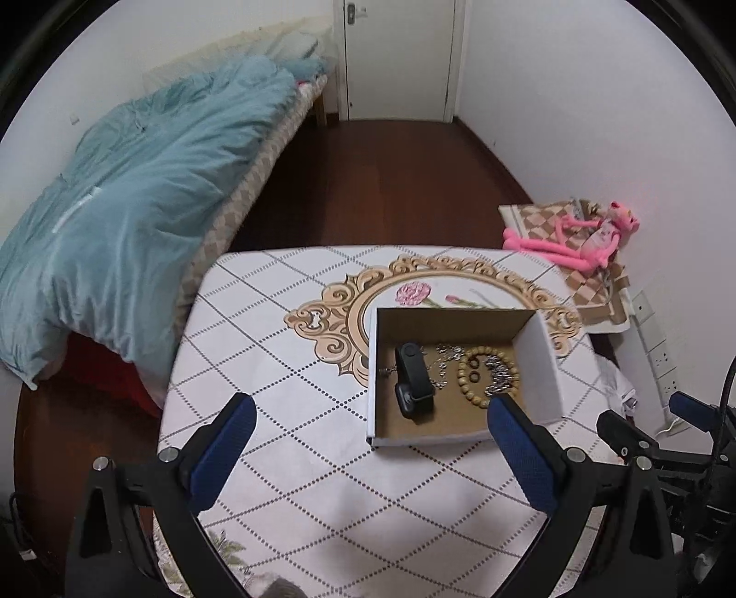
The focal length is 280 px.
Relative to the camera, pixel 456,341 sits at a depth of 12.2 in.
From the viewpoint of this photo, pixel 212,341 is 12.6 in away.
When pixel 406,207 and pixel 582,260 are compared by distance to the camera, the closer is pixel 582,260.
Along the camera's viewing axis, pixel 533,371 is 10.3 in out.
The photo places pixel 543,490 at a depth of 2.4 in.
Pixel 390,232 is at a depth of 42.7 in.
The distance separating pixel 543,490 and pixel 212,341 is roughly 14.3 in.
